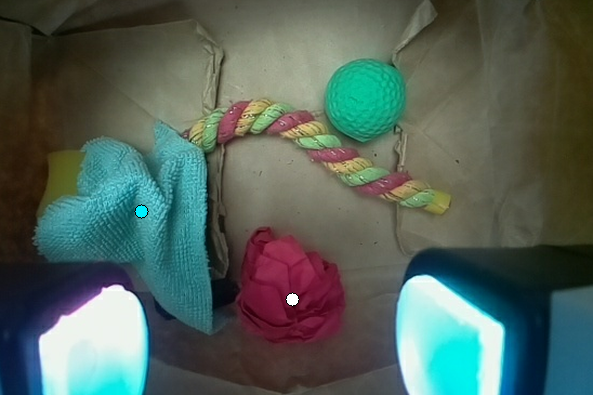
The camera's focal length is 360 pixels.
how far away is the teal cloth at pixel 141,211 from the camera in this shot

The depth is 14.6 cm.

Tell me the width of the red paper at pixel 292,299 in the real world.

About 5.6 cm.

